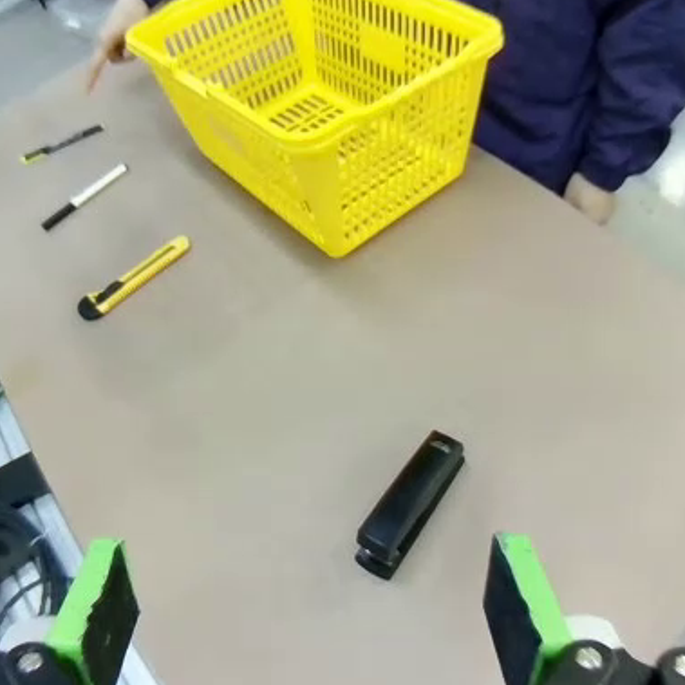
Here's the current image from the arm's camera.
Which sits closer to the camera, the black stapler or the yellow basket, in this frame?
The black stapler

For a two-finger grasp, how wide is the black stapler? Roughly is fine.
38 millimetres

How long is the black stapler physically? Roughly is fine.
120 millimetres

